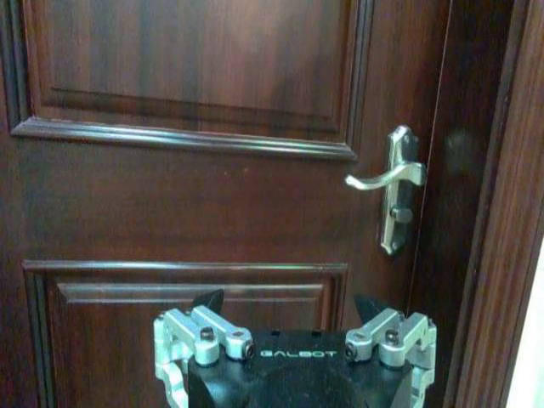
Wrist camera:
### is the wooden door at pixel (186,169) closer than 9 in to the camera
no

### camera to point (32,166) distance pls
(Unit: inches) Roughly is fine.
Seen from the camera, point (32,166) lies at a depth of 14 in.

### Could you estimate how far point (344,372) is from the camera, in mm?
The distance from the camera to point (344,372) is 127 mm.

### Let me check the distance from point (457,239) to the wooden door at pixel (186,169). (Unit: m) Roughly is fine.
Taking depth into account, point (457,239) and the wooden door at pixel (186,169) are 0.39 m apart.

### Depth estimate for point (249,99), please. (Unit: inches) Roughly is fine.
The depth of point (249,99) is 15 in.

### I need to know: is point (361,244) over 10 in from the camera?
yes

